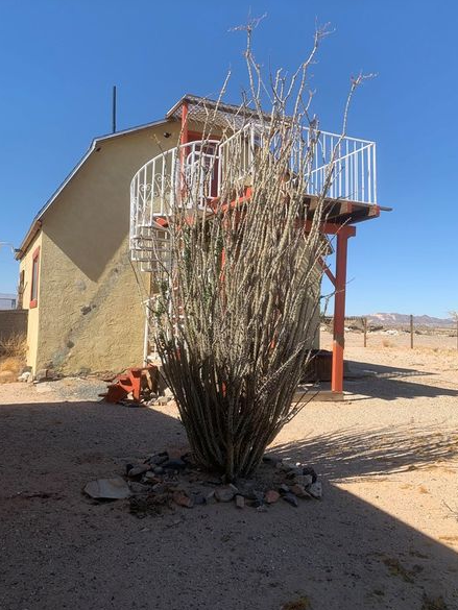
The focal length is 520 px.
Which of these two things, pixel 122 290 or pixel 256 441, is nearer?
pixel 256 441

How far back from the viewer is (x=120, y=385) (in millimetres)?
8362

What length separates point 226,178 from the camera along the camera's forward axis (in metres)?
4.04

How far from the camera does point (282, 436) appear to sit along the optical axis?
20.7 ft

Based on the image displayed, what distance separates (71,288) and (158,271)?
6.15 meters

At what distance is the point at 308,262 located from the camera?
4169mm

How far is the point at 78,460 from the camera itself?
15.3ft

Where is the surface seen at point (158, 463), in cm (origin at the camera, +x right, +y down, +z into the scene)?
(-59, 133, 437)

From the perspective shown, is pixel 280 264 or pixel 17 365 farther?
pixel 17 365

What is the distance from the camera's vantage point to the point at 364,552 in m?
3.24

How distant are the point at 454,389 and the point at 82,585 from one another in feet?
34.5

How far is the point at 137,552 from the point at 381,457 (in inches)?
131

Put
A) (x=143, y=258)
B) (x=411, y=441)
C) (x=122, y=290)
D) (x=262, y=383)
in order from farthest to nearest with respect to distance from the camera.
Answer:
1. (x=122, y=290)
2. (x=143, y=258)
3. (x=411, y=441)
4. (x=262, y=383)

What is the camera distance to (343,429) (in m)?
6.87

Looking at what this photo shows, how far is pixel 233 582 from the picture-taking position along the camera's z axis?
2761 mm

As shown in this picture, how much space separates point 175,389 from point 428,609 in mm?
2306

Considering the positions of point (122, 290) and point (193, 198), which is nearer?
point (193, 198)

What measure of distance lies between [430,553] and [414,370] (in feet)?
42.1

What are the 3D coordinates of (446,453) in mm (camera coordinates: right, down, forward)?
(2417, 1648, 5804)

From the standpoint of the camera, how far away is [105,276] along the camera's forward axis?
34.5ft

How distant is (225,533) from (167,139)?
9.37 meters

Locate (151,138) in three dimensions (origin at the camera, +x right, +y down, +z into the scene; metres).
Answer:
(-1.61, -3.48, 10.79)

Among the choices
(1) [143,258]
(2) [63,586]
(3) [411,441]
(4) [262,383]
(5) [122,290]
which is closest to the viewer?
(2) [63,586]
